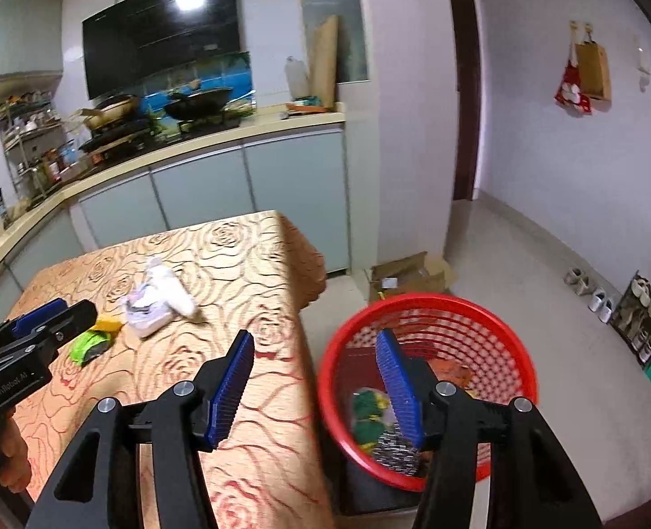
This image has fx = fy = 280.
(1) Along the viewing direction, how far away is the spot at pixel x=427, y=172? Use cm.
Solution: The estimated depth of the spot at pixel x=427, y=172 from the camera is 86.3 cm.
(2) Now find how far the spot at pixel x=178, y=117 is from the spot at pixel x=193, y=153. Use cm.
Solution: The distance separating the spot at pixel x=193, y=153 and the spot at pixel x=178, y=117 is roughly 28.1 cm.
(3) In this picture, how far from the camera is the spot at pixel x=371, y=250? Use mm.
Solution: The spot at pixel x=371, y=250 is at a depth of 1055 mm.
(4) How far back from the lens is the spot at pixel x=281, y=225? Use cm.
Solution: The depth of the spot at pixel x=281, y=225 is 44.8 cm.
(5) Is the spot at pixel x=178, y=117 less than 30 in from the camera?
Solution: no
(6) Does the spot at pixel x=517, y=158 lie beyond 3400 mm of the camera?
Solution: no
